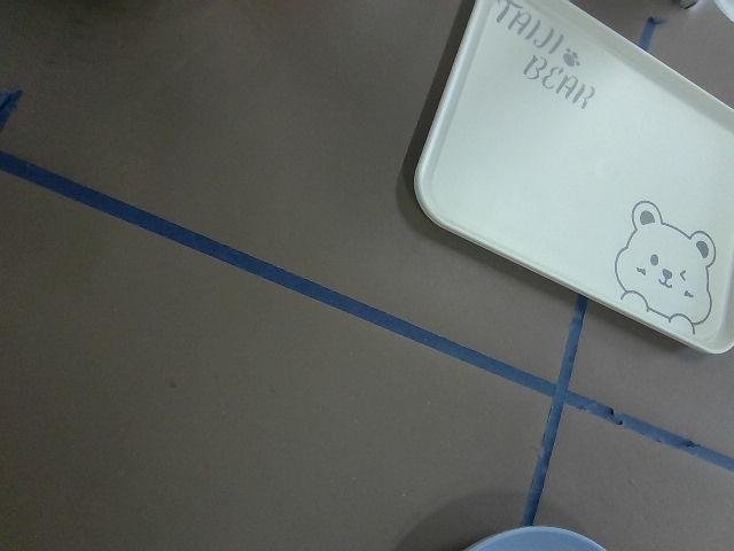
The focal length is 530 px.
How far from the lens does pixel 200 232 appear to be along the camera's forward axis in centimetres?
32.3

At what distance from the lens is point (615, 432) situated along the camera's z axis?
401mm

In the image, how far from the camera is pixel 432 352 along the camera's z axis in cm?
36.1

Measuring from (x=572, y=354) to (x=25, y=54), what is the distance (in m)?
0.407

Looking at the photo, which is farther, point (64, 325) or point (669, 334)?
point (669, 334)

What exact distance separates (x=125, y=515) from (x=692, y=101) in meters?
0.537

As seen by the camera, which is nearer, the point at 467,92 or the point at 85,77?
the point at 85,77

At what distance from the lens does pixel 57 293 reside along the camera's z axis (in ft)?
0.967

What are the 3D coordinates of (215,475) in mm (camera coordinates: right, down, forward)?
(-88, 114, 308)

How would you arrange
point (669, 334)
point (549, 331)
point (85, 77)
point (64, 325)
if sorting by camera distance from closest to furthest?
1. point (64, 325)
2. point (85, 77)
3. point (549, 331)
4. point (669, 334)

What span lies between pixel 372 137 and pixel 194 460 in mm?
235

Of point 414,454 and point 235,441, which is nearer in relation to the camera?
point 235,441

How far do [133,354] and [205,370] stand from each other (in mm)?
41

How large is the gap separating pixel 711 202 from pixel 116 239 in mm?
472

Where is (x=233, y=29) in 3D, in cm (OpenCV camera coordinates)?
(-8.7, -16.2, 34.7)

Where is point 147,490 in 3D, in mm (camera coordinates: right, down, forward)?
(-122, 118, 296)

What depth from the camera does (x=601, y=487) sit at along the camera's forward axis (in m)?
0.391

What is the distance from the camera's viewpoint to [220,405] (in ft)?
1.030

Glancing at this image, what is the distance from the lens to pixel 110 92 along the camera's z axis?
318 millimetres

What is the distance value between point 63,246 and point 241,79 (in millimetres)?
149

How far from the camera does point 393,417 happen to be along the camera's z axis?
1.138ft

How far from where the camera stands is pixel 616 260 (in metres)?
0.420

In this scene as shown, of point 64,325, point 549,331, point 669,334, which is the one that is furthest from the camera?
point 669,334
